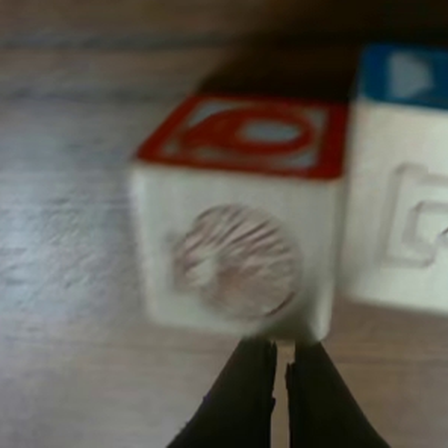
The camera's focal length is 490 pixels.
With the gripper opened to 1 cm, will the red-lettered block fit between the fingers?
no
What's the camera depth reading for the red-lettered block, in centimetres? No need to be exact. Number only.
7
